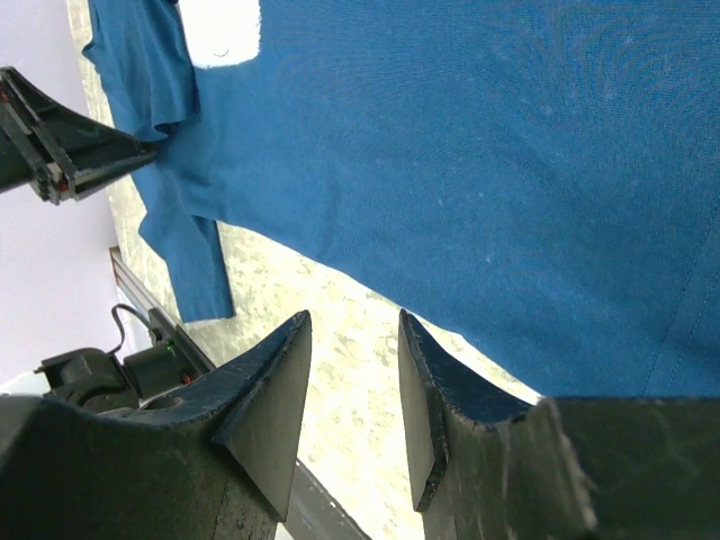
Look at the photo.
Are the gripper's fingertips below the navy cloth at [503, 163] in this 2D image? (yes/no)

Yes

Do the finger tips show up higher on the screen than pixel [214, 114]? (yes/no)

No

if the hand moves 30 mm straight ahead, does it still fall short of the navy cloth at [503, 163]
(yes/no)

Yes

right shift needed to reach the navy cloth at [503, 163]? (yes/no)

Yes

